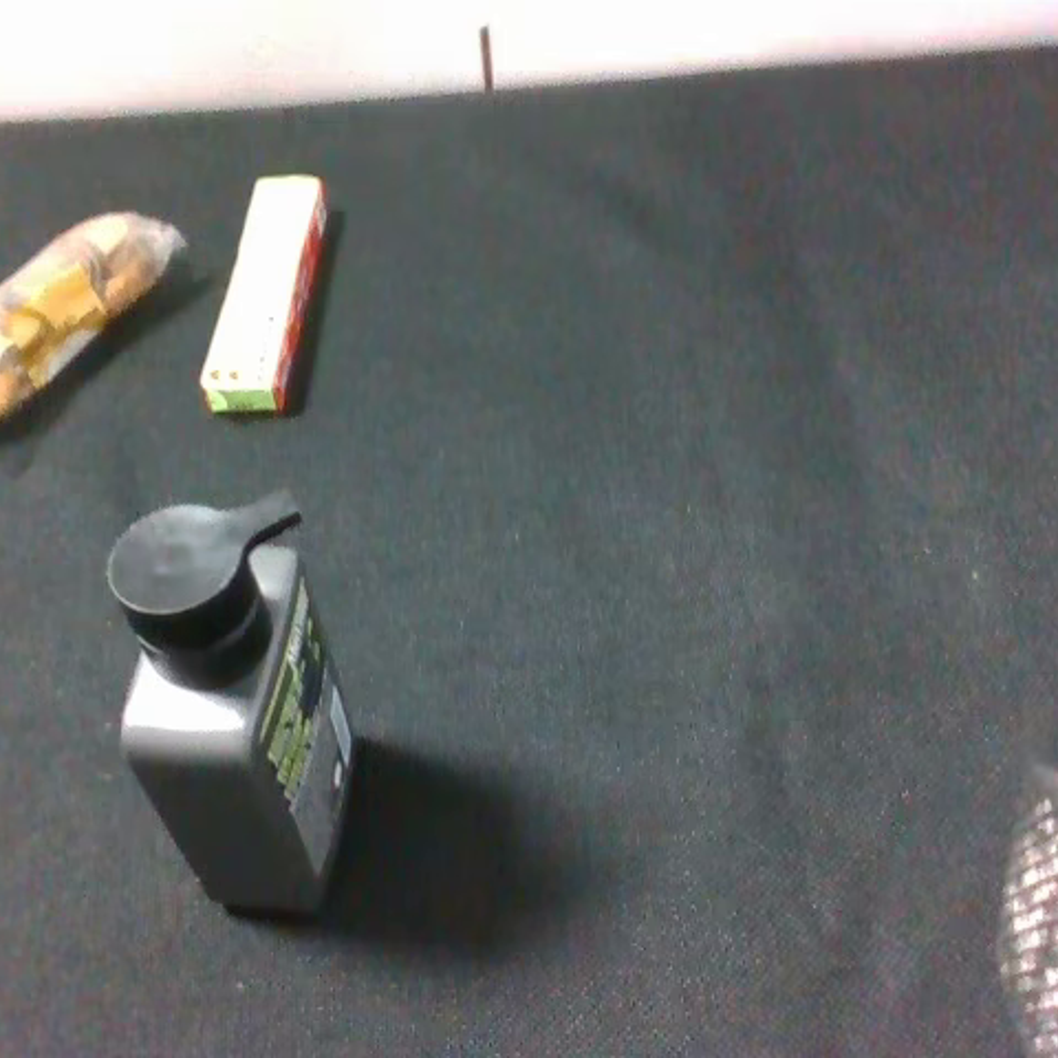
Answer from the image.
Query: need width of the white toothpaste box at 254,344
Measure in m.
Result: 0.033 meters
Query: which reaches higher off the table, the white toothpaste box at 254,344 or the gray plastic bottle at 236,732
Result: the gray plastic bottle
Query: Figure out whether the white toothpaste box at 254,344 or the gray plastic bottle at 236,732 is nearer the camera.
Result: the gray plastic bottle
